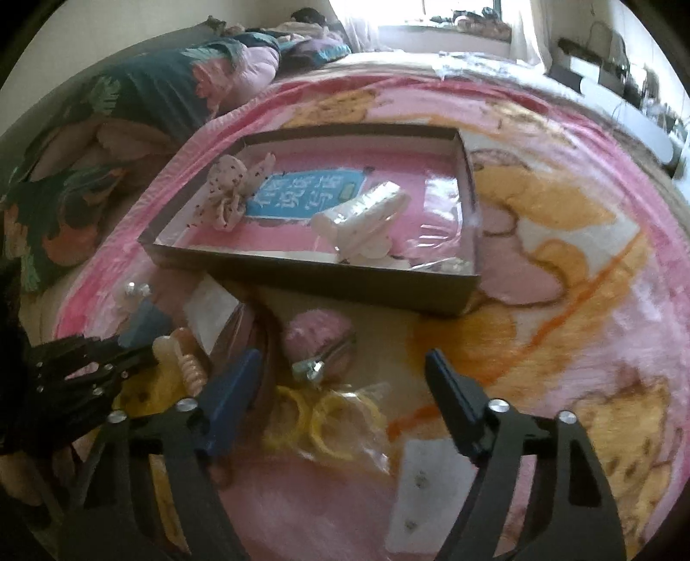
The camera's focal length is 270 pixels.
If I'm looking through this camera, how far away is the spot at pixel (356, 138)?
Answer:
roughly 0.296 metres
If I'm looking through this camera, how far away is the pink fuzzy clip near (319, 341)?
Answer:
roughly 0.128 metres
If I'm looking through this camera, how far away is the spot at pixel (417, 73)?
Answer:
roughly 0.631 metres
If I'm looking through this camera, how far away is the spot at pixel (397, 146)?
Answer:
roughly 0.285 metres
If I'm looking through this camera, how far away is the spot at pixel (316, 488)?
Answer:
roughly 0.105 metres
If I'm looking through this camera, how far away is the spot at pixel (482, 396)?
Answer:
roughly 0.077 metres
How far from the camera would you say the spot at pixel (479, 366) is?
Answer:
roughly 0.135 metres
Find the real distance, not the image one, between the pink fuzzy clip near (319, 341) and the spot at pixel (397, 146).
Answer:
roughly 0.262 metres
